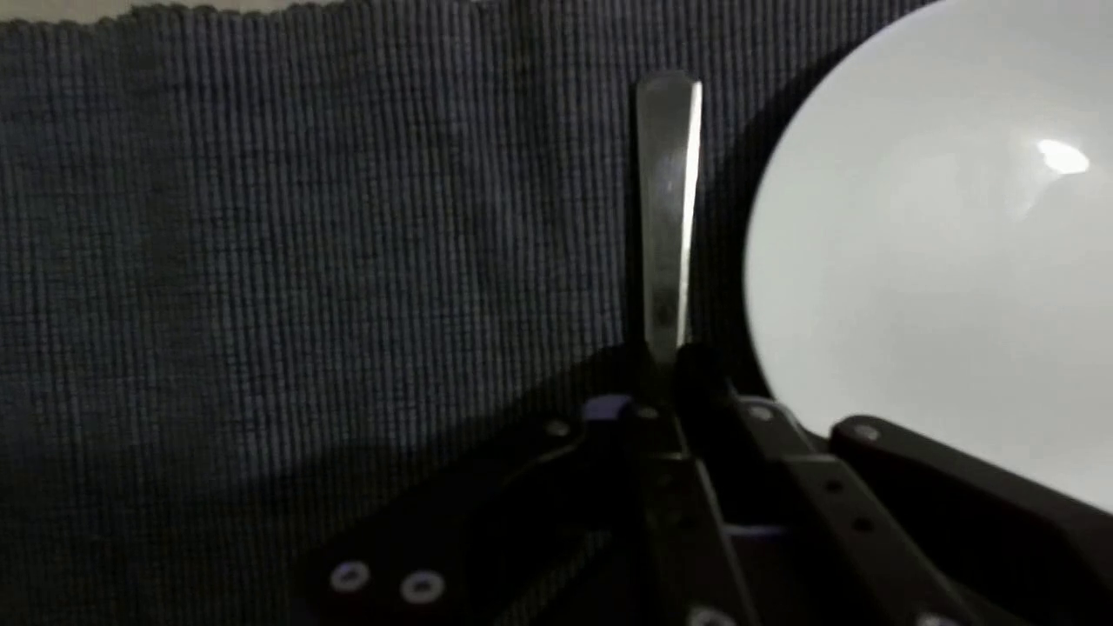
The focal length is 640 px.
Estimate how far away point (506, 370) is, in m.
0.172
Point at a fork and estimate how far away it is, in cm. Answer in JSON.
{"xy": [668, 199], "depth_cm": 16.6}
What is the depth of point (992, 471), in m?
0.110
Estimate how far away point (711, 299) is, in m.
0.171
